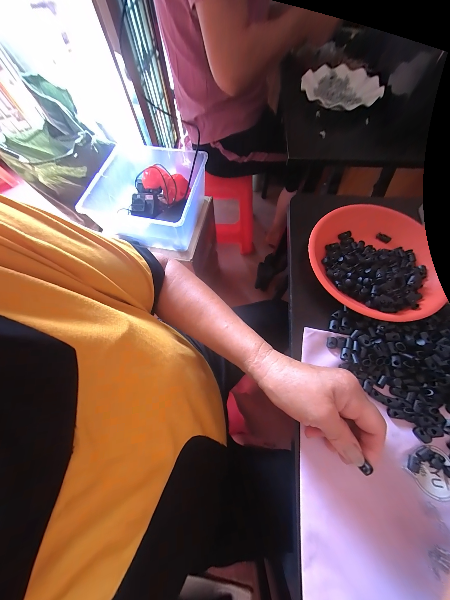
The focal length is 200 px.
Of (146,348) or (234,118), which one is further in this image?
(234,118)

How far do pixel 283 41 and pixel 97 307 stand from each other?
67.6 centimetres

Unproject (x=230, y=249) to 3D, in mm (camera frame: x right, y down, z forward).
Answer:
(32, -290, 1132)

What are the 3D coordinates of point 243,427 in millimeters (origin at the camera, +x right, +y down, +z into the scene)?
(81, 562, 863)

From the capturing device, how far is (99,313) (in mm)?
158

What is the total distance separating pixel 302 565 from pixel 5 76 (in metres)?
2.235

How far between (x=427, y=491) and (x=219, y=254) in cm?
107.8

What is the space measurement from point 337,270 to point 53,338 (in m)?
0.327

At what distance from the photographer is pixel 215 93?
0.554 m

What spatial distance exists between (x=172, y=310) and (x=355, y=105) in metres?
0.602

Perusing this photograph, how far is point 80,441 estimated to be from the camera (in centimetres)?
13.2

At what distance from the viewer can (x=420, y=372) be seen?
0.236 m

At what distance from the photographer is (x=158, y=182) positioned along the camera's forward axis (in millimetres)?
656

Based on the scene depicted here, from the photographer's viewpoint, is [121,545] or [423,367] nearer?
[121,545]

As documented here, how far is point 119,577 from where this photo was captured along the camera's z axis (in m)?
0.123

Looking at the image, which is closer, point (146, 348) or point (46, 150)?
point (146, 348)

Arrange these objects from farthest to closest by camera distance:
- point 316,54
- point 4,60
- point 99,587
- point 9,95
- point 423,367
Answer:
point 9,95 > point 4,60 > point 316,54 > point 423,367 > point 99,587

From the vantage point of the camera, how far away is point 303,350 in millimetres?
263

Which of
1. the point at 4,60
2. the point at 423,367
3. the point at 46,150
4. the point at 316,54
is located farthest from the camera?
the point at 4,60

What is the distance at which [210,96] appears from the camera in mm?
585

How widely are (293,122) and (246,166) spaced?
0.223 metres

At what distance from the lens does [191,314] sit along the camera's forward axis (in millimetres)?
268

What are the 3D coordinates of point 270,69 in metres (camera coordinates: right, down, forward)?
(0.112, -0.565, 0.479)
